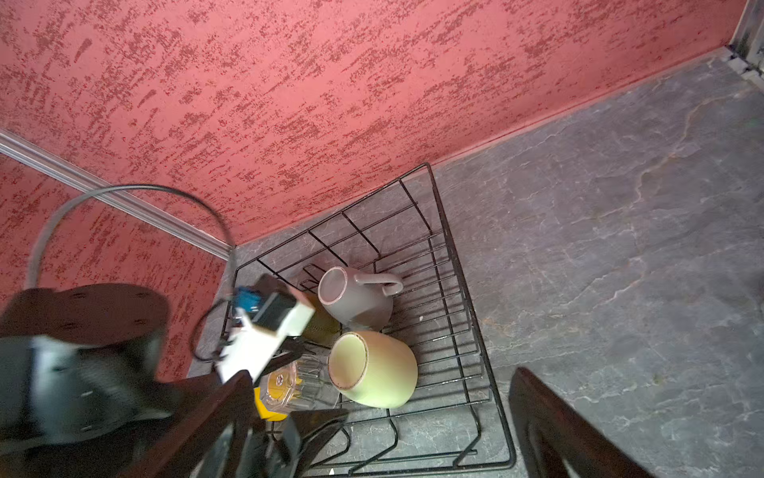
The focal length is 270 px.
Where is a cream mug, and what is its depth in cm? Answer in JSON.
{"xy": [376, 368], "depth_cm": 29.8}
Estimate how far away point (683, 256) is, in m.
0.291
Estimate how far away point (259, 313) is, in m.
0.216
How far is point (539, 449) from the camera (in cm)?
8.1
